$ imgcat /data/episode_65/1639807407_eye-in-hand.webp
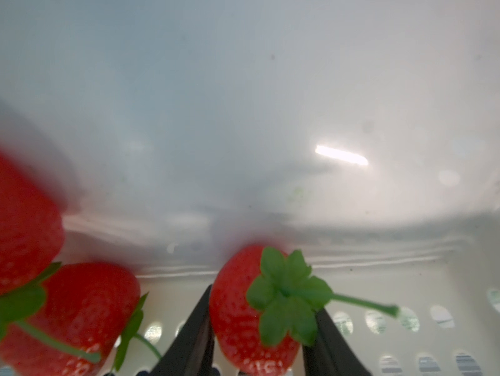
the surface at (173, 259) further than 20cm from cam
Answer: No.
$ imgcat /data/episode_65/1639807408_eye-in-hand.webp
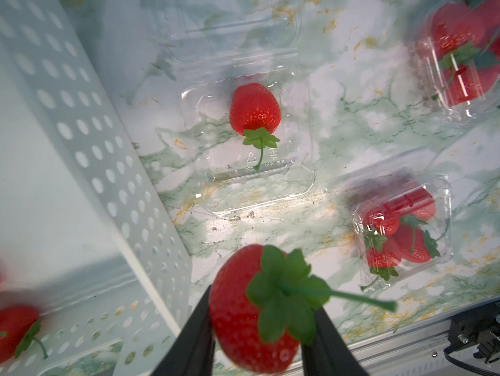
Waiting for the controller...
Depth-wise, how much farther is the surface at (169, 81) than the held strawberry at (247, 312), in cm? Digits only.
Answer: 10.5
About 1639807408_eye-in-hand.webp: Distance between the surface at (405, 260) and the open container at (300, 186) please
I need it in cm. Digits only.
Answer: 13.2
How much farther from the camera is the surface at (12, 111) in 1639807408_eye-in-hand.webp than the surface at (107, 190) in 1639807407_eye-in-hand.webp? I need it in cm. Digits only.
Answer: 9.4
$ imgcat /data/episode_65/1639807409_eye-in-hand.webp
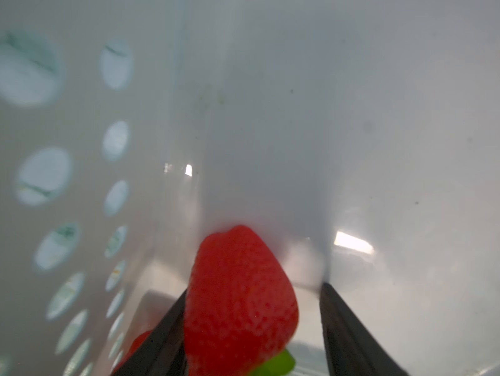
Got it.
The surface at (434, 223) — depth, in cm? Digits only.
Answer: 7.7
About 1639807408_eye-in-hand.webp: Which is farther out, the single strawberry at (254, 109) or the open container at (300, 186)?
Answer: open container
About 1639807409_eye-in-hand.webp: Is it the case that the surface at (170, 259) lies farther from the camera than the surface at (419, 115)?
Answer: Yes.
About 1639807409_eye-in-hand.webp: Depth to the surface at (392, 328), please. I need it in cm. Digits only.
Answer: 11.2
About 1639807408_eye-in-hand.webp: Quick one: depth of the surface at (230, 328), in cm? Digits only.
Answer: 6.8
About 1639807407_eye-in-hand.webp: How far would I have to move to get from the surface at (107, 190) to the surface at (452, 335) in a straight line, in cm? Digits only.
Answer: 14.5
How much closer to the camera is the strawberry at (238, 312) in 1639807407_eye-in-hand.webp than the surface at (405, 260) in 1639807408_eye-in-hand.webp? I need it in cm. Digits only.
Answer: 15.0
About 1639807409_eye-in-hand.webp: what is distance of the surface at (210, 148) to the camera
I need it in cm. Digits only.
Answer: 7.2
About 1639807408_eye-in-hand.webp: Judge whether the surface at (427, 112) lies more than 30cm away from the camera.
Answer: No.
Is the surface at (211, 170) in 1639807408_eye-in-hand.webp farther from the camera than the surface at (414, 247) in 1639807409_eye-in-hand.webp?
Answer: Yes.
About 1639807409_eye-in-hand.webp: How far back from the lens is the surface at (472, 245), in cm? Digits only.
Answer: 8.0
